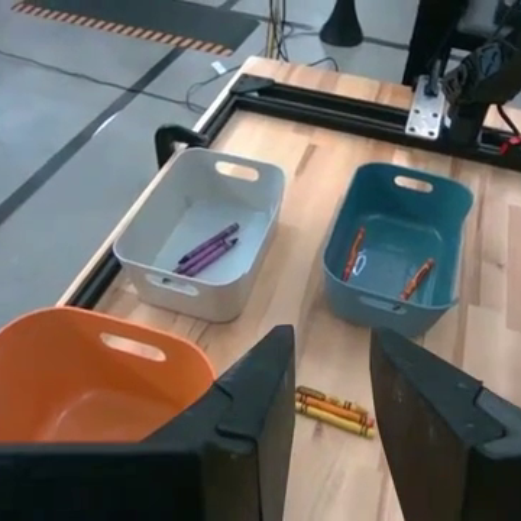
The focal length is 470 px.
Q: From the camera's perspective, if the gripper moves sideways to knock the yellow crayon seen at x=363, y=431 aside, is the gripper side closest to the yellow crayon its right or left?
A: Right.
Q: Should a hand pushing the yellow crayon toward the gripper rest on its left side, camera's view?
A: No.
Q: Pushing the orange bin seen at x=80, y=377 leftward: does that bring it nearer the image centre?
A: No.
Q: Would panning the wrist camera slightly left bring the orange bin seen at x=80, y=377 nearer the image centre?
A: Yes.
